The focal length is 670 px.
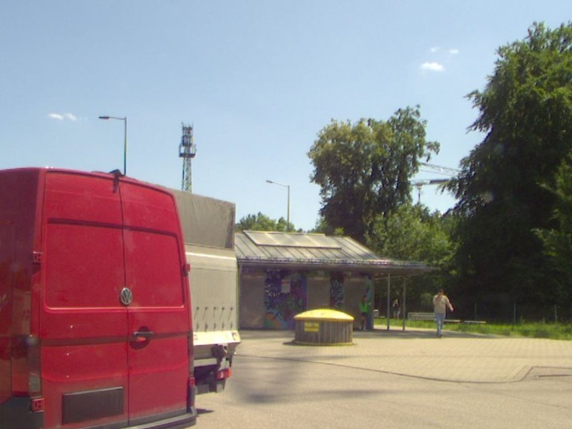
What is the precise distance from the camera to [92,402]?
5.01 m

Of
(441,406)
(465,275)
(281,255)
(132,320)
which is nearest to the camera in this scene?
(132,320)

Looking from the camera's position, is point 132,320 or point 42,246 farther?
point 132,320

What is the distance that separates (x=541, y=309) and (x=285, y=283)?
94.1 feet

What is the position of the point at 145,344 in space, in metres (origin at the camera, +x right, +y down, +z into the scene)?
(-1.20, 1.05, 5.51)

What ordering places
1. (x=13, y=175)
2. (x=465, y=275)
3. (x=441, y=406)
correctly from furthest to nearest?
(x=465, y=275), (x=441, y=406), (x=13, y=175)

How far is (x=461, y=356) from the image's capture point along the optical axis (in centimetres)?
1816

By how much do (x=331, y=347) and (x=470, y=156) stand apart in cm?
4113

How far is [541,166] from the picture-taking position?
54.3 metres

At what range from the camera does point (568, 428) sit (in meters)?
8.12

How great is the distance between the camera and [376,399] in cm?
1047

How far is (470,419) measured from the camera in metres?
8.70

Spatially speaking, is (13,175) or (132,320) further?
(132,320)

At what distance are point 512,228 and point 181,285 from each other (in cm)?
4737

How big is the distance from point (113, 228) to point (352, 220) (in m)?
62.8

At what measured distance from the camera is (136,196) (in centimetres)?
571

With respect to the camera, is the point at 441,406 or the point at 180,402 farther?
the point at 441,406

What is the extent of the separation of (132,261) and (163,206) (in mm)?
682

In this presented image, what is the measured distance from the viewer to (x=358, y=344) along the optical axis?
21.5 m

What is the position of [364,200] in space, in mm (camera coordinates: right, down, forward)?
(7698, -1194, 67387)

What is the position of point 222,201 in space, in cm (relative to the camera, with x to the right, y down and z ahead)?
(-90, -17, 943)

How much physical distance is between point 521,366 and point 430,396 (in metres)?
5.94

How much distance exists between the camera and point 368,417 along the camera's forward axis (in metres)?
8.72
